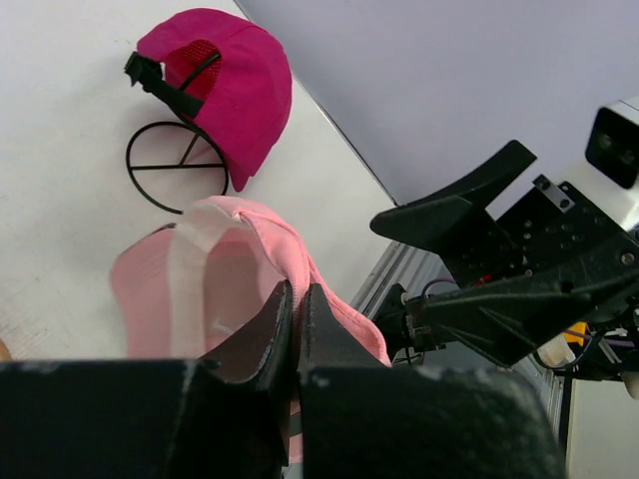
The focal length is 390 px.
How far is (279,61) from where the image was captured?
1.268 ft

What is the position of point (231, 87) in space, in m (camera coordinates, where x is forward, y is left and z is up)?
(0.358, 0.079, 0.144)

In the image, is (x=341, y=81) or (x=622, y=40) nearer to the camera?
(x=622, y=40)

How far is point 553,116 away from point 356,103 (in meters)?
0.358

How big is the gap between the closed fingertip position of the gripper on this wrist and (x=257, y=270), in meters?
0.038

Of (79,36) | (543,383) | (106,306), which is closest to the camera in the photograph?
(106,306)

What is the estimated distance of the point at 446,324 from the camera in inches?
9.04

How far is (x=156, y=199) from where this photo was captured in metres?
0.518

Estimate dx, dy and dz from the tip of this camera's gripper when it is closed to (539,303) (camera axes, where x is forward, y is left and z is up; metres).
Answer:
(0.070, -0.130, -0.017)

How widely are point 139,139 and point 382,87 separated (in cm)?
46.3

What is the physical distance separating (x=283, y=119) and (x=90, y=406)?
0.410 m

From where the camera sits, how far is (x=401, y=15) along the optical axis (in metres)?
0.665

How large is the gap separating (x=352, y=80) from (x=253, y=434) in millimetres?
810

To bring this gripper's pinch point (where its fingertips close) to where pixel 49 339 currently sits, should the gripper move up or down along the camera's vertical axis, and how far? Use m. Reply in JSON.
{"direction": "down", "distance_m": 0.082}

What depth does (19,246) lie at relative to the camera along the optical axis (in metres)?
0.411

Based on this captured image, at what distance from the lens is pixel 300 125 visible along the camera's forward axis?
0.731 meters

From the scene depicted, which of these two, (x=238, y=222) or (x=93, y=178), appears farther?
(x=93, y=178)

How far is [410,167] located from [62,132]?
2.047ft

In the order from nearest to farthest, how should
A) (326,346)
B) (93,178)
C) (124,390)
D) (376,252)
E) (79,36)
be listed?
1. (124,390)
2. (326,346)
3. (93,178)
4. (79,36)
5. (376,252)

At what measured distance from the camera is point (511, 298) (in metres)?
0.217

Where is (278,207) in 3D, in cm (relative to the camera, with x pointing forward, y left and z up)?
(63.8, 6.4, 6.0)

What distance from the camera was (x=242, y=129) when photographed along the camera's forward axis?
1.254ft

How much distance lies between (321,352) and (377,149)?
0.809 meters

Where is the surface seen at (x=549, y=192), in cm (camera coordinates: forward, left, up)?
(26.6, -15.9, 3.6)

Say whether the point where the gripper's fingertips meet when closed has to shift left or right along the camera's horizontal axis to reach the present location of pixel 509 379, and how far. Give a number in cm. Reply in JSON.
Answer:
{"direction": "right", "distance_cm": 2.1}

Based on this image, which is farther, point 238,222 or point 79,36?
point 79,36

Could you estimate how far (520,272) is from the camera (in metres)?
0.267
